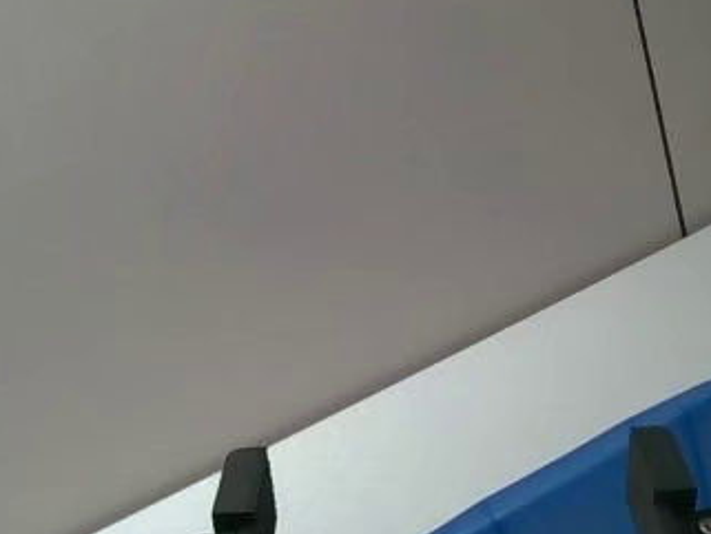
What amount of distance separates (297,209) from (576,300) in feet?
0.70

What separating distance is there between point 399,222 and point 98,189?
7.53 inches

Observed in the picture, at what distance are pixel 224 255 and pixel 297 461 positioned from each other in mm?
135

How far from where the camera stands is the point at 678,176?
2.128 ft

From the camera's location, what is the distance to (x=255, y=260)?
1.809 feet

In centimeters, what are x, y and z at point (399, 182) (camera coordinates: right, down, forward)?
(2.9, -5.6, 57.0)

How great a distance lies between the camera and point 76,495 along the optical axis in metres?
0.56

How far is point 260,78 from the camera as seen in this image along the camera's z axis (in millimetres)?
520

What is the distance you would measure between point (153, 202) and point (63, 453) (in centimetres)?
16.1

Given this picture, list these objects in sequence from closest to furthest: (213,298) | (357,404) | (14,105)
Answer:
1. (14,105)
2. (213,298)
3. (357,404)

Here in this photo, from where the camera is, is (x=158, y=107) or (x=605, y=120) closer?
(x=158, y=107)

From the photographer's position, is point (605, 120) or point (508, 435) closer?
point (508, 435)

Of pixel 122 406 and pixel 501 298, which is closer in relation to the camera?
pixel 122 406

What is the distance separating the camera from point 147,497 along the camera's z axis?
57.2cm

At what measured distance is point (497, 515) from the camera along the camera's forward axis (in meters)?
0.35

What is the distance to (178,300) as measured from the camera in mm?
542

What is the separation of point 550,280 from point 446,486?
203 millimetres

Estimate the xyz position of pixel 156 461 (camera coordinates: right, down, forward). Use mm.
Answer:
(-124, 120, 567)

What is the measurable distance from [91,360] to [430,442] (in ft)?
0.68

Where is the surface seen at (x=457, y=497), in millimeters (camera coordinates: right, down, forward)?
(55, 122, 480)

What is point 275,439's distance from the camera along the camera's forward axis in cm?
59.3

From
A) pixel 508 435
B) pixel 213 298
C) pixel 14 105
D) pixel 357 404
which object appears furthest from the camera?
pixel 357 404

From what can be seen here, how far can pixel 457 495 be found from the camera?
48.2 centimetres
